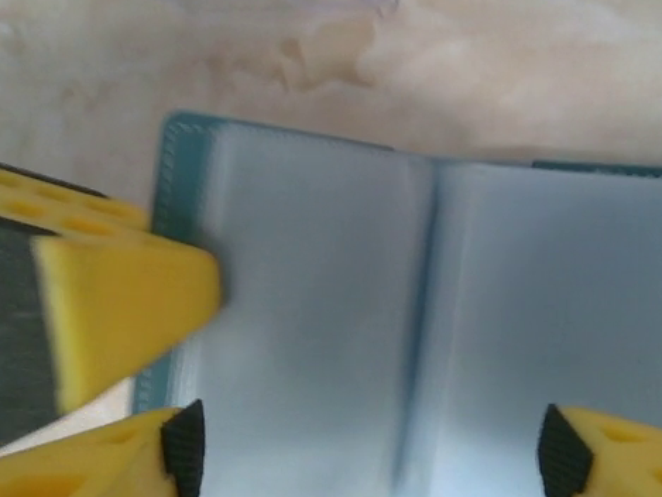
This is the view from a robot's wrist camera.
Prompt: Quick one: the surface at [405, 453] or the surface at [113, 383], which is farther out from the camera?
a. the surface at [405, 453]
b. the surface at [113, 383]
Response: a

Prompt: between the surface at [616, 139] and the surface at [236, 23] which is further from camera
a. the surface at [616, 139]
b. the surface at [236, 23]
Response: b

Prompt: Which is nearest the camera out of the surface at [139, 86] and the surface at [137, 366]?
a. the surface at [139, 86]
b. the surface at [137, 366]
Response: b

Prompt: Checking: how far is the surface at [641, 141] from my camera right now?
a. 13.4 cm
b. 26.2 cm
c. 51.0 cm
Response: a

